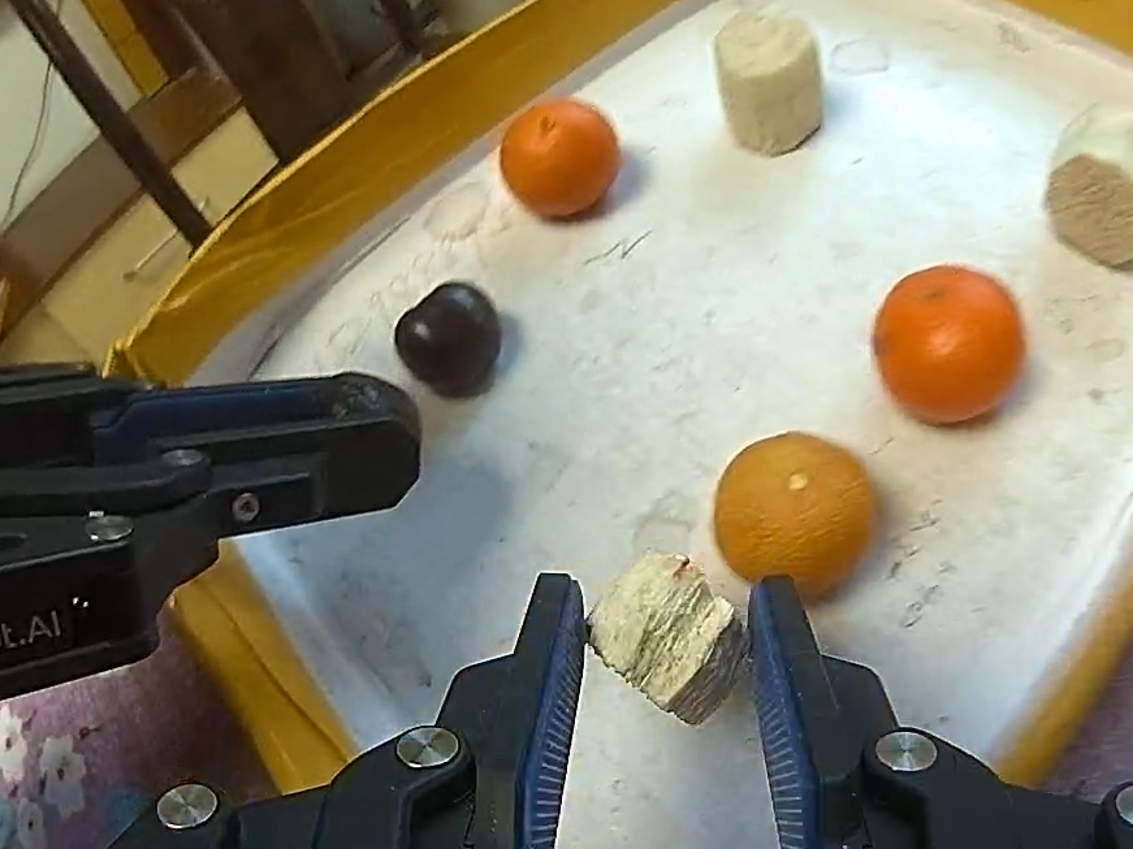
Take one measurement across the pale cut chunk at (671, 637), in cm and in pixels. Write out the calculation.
Physical span ≈ 1.9 cm
Endpoints: (627, 683), (717, 592)
Apparent span = sqrt((717 - 627)^2 + (683 - 592)^2) = 128 px
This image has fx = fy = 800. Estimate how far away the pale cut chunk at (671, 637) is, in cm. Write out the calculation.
Distance = focal length * physical span / apparent span = 800 * 1.9 / 128 = 11.9 cm
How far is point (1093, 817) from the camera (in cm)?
6.8
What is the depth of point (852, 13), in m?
0.270
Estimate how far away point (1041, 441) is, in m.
0.166
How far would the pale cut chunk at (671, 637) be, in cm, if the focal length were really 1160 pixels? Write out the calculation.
Distance = focal length * physical span / apparent span = 1160 * 1.9 / 128 = 17.2 cm
